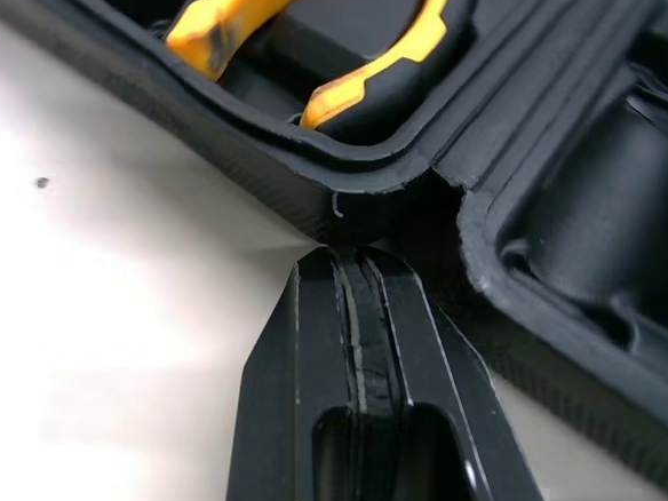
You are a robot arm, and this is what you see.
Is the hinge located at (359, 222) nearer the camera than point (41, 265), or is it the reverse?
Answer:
The hinge located at (359, 222).
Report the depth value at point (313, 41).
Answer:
Approx. 10.2 centimeters.
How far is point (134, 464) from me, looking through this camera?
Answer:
Approx. 8.6 centimeters.
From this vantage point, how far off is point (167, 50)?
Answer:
Approx. 8.2 centimeters.
